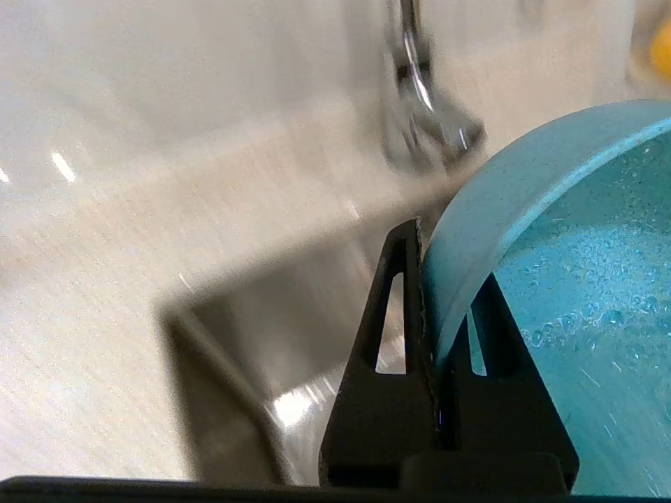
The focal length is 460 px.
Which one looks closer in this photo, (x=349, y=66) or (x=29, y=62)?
(x=29, y=62)

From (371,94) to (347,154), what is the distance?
0.062 m

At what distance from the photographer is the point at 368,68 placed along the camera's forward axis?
42.5 centimetres

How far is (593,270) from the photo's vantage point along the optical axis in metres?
0.135

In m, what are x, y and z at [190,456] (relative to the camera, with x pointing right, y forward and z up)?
(-0.083, 0.269, -0.119)

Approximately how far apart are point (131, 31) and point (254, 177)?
0.474 ft

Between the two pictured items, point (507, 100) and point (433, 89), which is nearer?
point (433, 89)

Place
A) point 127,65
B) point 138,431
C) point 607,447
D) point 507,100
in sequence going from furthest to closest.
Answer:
point 507,100 → point 127,65 → point 138,431 → point 607,447

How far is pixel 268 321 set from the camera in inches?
16.24

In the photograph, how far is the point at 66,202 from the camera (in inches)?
15.44

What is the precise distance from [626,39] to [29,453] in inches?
26.45

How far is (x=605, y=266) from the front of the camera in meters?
0.134

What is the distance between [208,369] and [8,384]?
0.124 m

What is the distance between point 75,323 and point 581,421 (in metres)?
0.336

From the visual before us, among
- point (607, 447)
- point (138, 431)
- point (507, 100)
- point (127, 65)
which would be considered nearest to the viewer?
point (607, 447)

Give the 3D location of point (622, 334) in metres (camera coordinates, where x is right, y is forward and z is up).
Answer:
(0.091, 0.134, -0.026)

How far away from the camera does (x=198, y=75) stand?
0.374 metres

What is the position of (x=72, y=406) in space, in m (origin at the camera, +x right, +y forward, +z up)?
(-0.163, 0.300, -0.098)

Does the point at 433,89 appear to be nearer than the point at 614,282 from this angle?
No

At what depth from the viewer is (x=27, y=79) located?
0.336 meters

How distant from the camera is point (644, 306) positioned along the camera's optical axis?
0.133m

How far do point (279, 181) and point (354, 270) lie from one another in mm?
106

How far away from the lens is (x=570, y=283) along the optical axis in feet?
0.449
